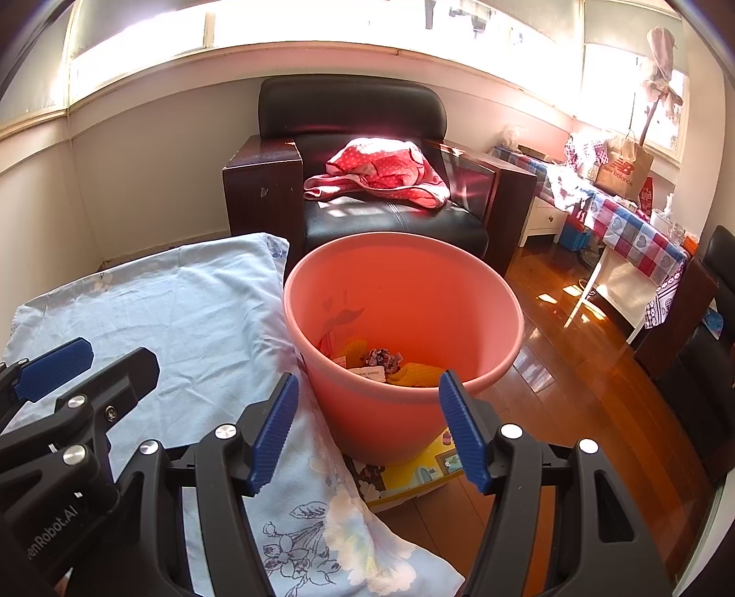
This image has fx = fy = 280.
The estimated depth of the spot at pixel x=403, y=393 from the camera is 17.2 centimeters.
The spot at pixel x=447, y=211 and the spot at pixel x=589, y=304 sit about 99.4 centimeters from each other.
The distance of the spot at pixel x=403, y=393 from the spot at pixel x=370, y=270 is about 20.7 centimeters.
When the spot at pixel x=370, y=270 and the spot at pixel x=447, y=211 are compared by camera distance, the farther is the spot at pixel x=447, y=211.
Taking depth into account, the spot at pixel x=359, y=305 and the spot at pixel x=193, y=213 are 122.5 centimeters apart.
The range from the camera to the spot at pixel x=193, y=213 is 114.8 centimeters.
